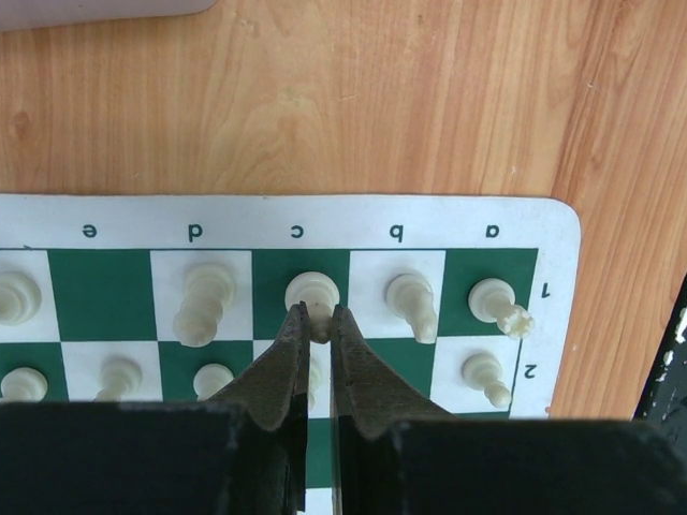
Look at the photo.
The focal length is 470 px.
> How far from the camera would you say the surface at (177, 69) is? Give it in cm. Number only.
15.4
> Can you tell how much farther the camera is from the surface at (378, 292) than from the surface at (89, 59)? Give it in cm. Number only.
3.4
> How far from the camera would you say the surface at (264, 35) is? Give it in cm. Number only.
15.4
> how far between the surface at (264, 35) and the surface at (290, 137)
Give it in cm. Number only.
3.4
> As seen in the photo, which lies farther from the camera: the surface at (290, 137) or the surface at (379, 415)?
surface at (290, 137)
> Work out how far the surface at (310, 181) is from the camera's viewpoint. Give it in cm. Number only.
16.9
